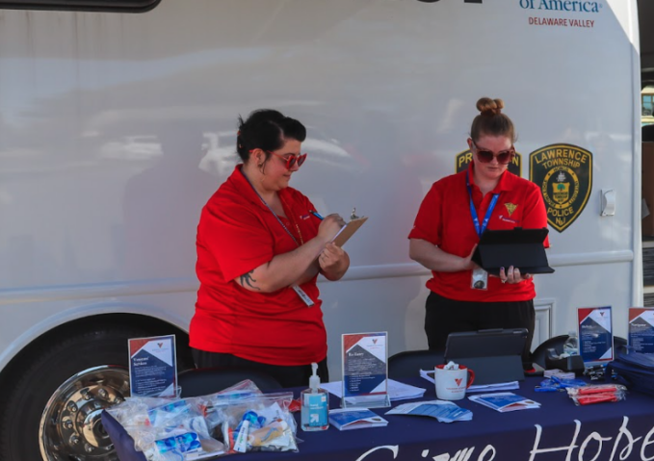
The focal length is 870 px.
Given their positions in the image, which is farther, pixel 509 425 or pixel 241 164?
pixel 241 164

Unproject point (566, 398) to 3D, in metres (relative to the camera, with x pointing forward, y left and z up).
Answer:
(2.78, -0.76, -0.54)

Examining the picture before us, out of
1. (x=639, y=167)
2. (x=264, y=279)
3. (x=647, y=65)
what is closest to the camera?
(x=264, y=279)

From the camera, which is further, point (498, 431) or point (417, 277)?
point (417, 277)

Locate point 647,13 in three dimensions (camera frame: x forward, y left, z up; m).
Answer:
(6.04, -2.27, 1.53)

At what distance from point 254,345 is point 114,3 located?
147 cm

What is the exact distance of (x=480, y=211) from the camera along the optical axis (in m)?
3.65

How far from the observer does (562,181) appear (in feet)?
13.8

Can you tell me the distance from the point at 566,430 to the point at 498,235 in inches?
39.1

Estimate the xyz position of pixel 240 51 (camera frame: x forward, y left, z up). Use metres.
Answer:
(3.60, 0.36, 0.75)

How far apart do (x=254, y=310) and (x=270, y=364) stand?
0.20 meters

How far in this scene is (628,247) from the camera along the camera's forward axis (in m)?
4.35

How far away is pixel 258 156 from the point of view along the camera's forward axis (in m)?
3.07

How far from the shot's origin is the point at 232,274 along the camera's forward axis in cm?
296

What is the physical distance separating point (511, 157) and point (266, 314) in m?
1.24

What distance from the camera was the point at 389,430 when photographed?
246 cm

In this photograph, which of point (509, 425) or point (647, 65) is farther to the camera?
point (647, 65)

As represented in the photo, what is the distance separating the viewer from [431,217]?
12.1 ft

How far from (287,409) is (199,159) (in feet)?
4.72

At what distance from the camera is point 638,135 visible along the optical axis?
437 cm

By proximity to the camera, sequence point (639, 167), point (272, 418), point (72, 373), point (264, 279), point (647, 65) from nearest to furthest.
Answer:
point (272, 418), point (264, 279), point (72, 373), point (639, 167), point (647, 65)

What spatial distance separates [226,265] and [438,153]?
55.1 inches

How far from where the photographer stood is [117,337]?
359cm
